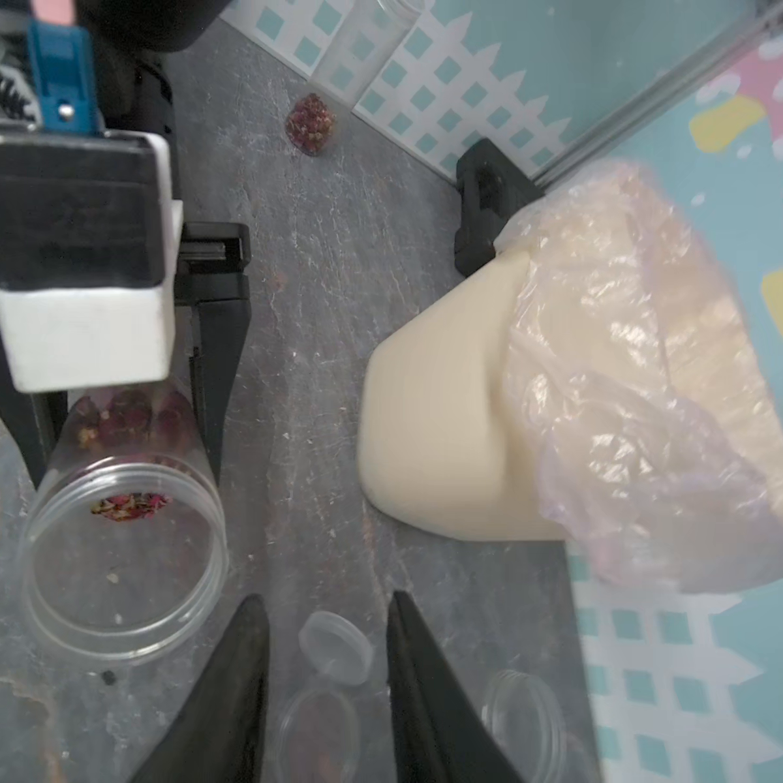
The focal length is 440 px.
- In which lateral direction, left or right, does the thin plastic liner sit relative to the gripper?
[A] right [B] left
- [A] right
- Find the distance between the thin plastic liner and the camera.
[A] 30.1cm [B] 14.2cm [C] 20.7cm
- [C] 20.7cm
